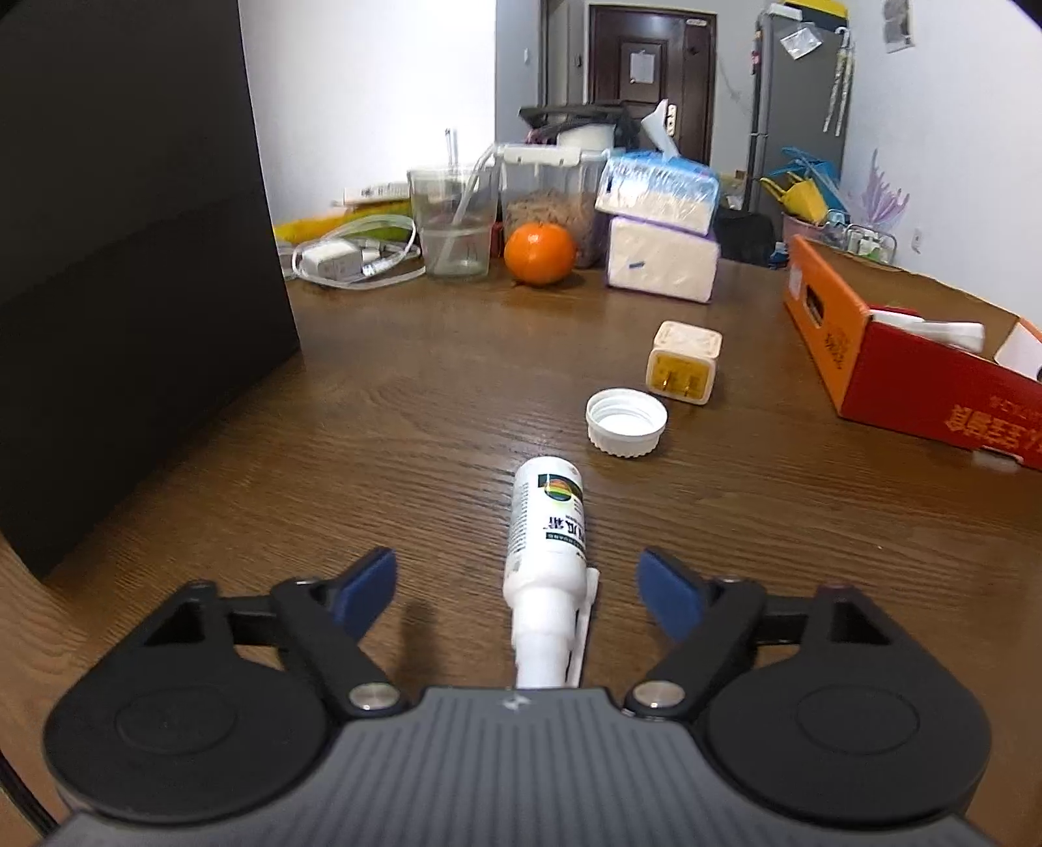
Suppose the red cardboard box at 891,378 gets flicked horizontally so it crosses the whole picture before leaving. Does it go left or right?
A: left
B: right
A
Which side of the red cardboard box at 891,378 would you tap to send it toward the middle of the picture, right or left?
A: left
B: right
B
